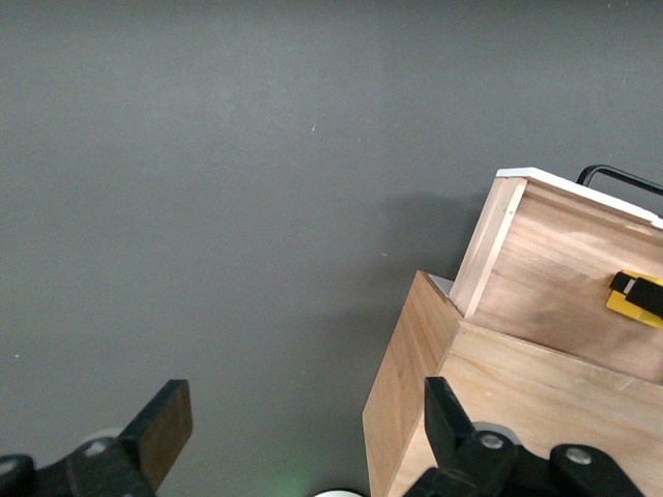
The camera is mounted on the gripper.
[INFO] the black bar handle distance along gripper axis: 0.267 m.
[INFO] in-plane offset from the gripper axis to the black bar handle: Right by 0.301 m, then up by 0.125 m.
